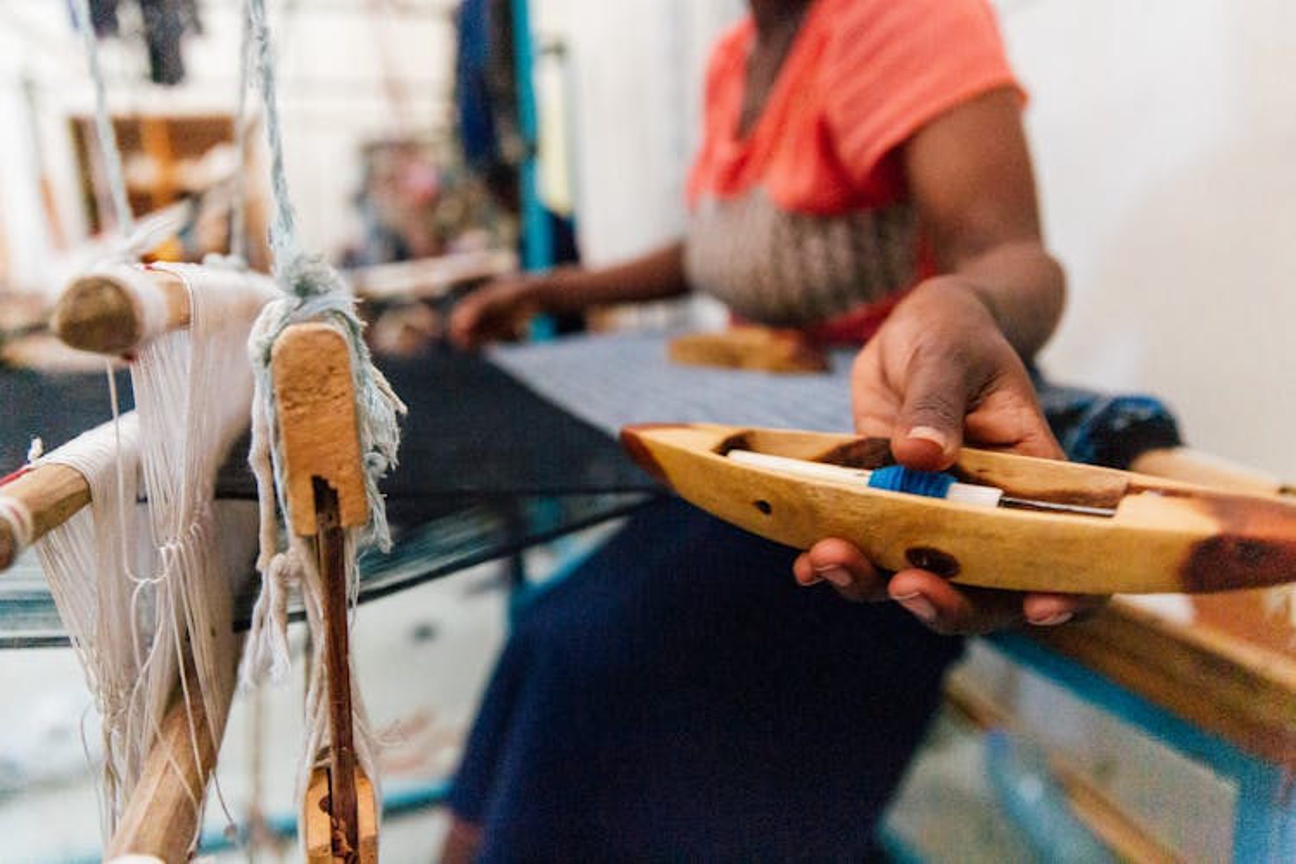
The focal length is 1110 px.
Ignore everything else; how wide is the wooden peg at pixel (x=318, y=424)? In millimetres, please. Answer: I'd say 36 millimetres.
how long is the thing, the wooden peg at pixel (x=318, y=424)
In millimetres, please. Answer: Estimated 100 millimetres.
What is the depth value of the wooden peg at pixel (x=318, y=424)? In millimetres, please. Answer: It's 531 millimetres away.
